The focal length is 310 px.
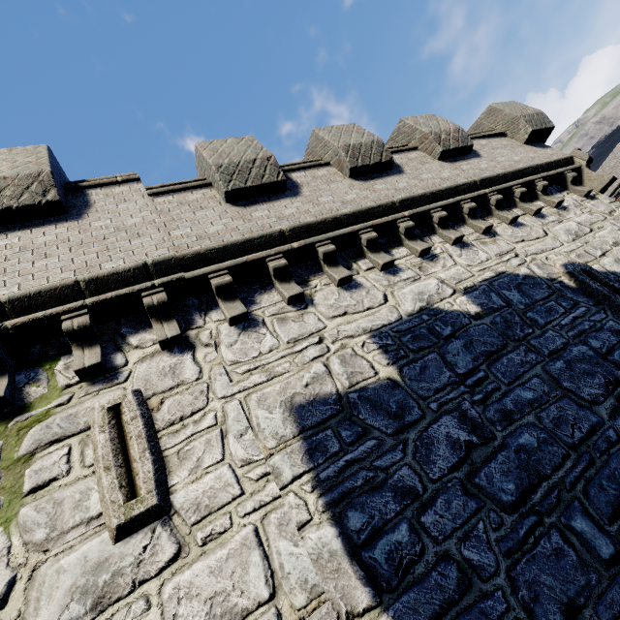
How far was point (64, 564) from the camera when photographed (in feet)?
9.26

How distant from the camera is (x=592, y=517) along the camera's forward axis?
3.47 m

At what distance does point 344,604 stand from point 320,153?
8.46m

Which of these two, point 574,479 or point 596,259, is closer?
point 574,479

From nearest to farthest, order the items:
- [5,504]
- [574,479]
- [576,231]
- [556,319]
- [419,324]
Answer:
[5,504] → [574,479] → [419,324] → [556,319] → [576,231]

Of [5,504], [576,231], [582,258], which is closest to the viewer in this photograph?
[5,504]

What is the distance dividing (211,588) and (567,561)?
11.6 ft

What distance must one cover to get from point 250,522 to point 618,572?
12.4ft

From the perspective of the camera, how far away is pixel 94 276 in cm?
446

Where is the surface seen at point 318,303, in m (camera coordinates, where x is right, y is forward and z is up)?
(0.14, 5.27, 0.11)

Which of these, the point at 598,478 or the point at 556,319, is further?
the point at 556,319

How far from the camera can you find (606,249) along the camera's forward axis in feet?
23.5

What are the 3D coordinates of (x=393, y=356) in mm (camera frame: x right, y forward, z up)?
(1264, 4676, -709)

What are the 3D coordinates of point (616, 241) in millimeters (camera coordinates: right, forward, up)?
(7348, 7430, 1637)

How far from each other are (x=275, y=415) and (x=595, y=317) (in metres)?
5.98

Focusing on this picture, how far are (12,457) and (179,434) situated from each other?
1.71 metres

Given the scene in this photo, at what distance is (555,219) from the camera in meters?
7.90

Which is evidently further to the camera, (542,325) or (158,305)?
(542,325)

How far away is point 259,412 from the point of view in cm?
394

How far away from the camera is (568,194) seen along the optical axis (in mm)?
8938

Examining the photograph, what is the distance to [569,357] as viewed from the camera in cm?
495

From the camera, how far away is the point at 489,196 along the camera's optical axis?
7656mm

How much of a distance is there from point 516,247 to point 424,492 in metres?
5.88
